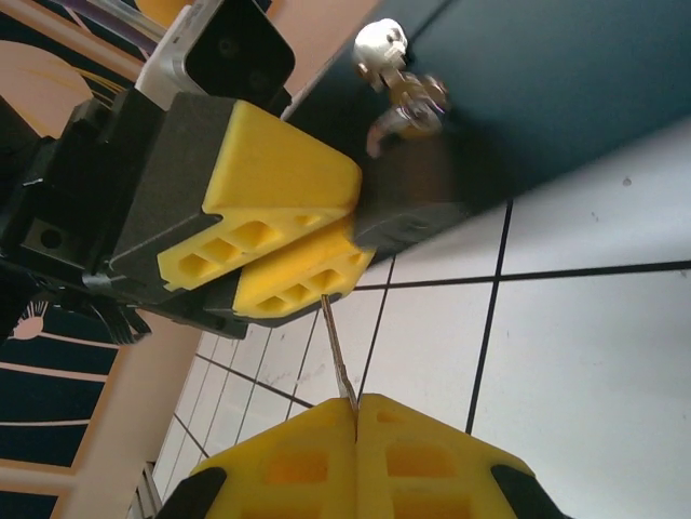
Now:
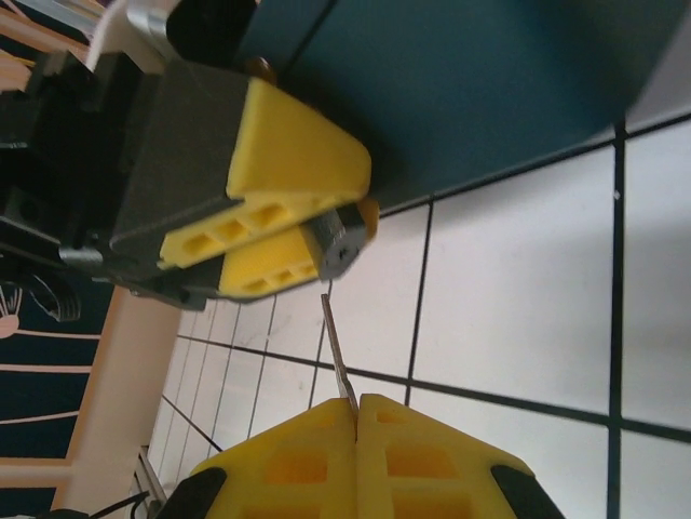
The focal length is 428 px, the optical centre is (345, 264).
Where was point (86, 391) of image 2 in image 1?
[100, 401]
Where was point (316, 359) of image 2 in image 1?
hidden
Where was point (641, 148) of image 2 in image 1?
out of view
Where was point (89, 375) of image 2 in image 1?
[103, 385]
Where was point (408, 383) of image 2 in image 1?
hidden
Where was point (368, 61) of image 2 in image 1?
moved
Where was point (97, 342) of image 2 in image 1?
[116, 352]
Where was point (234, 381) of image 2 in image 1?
[257, 416]
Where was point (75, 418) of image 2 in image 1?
[85, 427]
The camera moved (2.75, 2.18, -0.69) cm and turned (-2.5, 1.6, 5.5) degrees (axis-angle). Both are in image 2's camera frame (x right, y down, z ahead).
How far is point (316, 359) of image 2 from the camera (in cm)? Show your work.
Match in image 1: hidden, so can't triangulate
Estimated depth ≈ 30.3 cm
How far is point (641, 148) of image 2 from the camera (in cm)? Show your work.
Match in image 1: out of view, so can't triangulate
Estimated depth ≈ 14.9 cm
